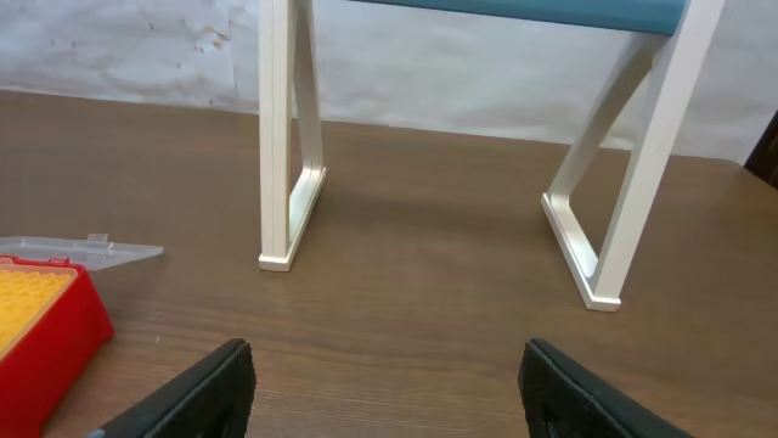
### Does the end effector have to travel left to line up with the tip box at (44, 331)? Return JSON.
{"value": true}

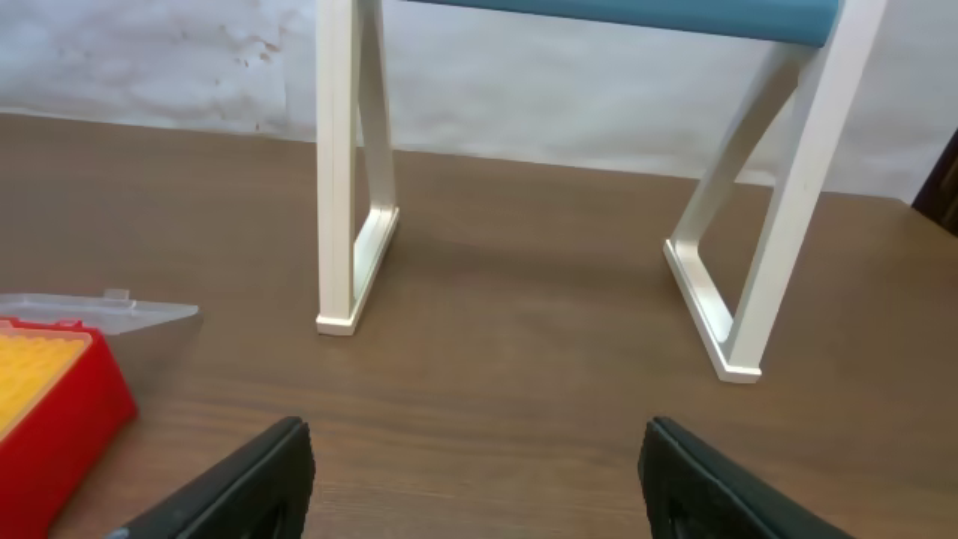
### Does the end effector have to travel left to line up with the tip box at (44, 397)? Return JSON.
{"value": true}

